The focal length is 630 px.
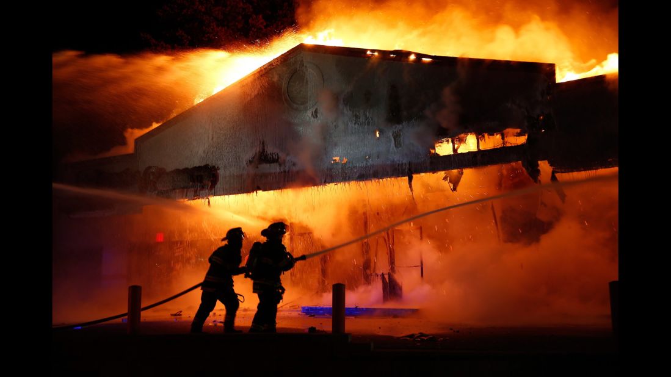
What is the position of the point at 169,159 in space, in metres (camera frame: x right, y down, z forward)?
(-4.70, -0.82, 17.73)

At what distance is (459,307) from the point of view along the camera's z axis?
14.8m

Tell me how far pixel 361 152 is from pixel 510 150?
138 inches

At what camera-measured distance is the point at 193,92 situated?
70.4ft

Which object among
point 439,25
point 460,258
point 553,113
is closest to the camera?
point 553,113

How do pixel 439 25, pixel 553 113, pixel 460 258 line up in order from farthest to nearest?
pixel 439 25
pixel 460 258
pixel 553 113

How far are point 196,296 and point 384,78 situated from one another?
361 inches

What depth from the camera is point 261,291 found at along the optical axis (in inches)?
359

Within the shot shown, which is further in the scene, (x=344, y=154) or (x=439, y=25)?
(x=439, y=25)

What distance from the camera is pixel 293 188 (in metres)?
15.9

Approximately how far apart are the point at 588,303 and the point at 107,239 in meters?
14.7

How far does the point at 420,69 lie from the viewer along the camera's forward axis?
1468 centimetres

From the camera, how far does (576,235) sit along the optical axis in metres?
15.3

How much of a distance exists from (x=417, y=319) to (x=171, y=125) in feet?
29.1

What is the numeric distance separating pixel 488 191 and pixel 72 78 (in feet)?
44.8

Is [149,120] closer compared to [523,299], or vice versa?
[523,299]

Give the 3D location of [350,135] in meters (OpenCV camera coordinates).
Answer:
(0.36, -1.29, 15.32)

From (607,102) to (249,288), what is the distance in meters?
11.4

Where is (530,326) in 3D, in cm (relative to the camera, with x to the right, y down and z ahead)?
(375, 266, 1206)

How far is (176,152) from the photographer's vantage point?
693 inches

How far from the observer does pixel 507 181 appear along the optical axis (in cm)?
1574

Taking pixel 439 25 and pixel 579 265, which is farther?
pixel 439 25

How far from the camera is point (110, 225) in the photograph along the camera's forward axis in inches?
808
